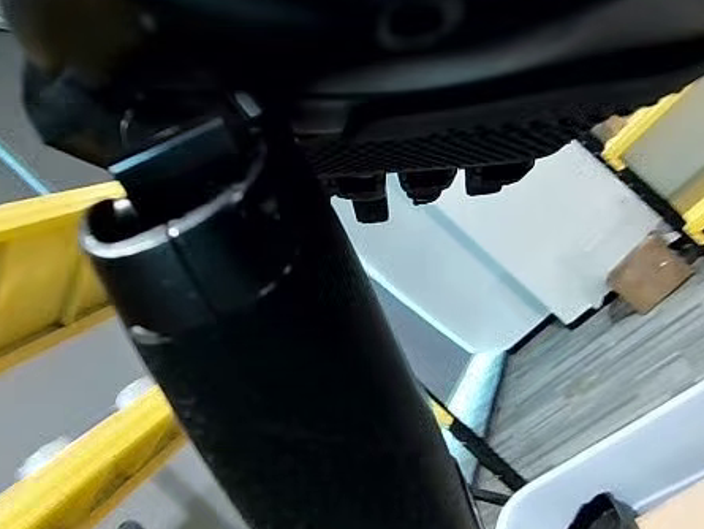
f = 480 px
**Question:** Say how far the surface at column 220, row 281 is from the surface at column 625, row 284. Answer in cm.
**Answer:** approx. 197.1 cm

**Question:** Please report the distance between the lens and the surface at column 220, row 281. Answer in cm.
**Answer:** approx. 6.4 cm

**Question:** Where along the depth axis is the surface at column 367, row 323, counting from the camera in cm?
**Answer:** approx. 7.8 cm

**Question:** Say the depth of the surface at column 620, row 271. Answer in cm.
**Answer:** approx. 175.6 cm

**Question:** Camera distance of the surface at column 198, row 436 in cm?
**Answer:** approx. 7.6 cm

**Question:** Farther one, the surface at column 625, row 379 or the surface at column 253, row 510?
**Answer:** the surface at column 625, row 379

